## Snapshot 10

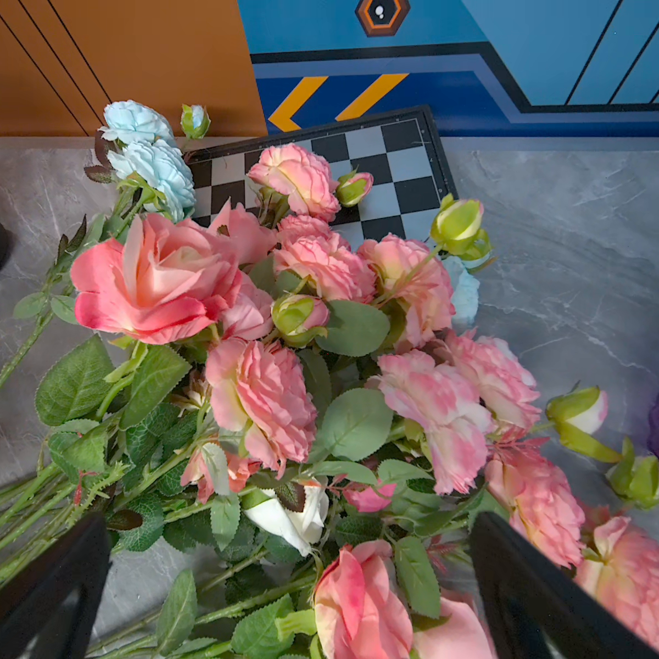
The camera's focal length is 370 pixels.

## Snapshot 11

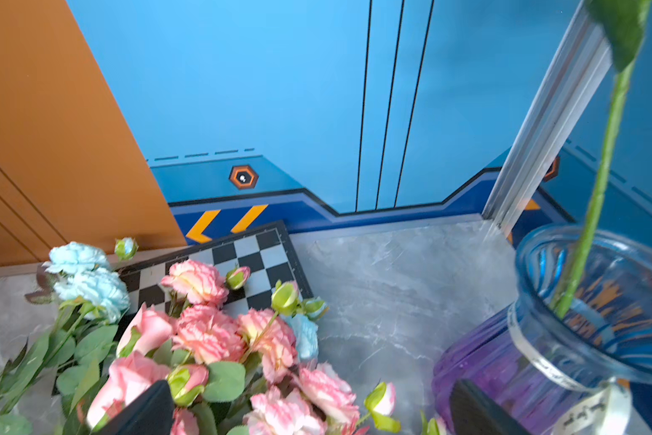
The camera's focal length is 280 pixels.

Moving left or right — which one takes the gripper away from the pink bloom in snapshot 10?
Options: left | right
left
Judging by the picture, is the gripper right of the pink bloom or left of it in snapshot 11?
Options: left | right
right
